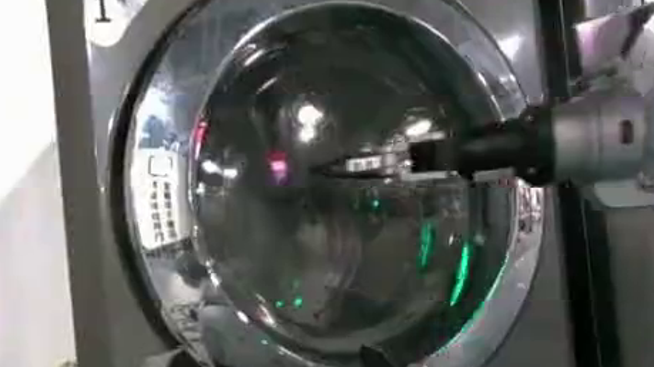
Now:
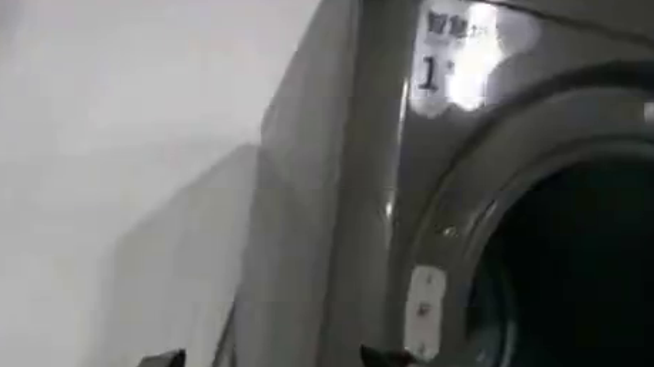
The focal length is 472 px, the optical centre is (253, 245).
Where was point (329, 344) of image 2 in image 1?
[73, 250]
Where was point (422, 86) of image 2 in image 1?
[99, 20]
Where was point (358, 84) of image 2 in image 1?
[52, 30]
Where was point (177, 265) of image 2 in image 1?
[52, 228]
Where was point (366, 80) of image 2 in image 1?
[58, 25]
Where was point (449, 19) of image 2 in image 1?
out of view
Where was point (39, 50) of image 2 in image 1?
out of view
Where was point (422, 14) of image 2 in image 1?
out of view
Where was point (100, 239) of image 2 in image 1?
out of view
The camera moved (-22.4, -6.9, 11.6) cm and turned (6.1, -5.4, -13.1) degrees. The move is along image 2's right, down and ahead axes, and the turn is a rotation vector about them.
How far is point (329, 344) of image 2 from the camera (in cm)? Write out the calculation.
Match in image 1: (73, 250)
Lens distortion: small
With the camera's turn undone = (73, 250) rotated by (-6.1, 5.4, 13.1) degrees = (119, 264)
Shift in x = 119 − 329 = -210 px
Pixels from centre = 119 − 253 = -134 px
Depth = (focal length × move right − pixels from centre × move ahead) / shift = (472 × (-22.4) − (-134) × 11.6) / (-210) = (-10572.8 − (-1554.4)) / (-210) = -9018.4 / (-210) = 42.9 cm
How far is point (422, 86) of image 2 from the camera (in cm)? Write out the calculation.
Match in image 1: (99, 20)
Lens distortion: small
With the camera's turn undone = (99, 20) rotated by (-6.1, 5.4, 13.1) degrees = (198, 61)
Shift in x = 198 − 422 = -224 px
Pixels from centre = 198 − 253 = -55 px
Depth = (focal length × move right − pixels from centre × move ahead) / shift = (472 × (-22.4) − (-55) × 11.6) / (-224) = (-10572.8 − (-638)) / (-224) = -9934.8 / (-224) = 44.4 cm
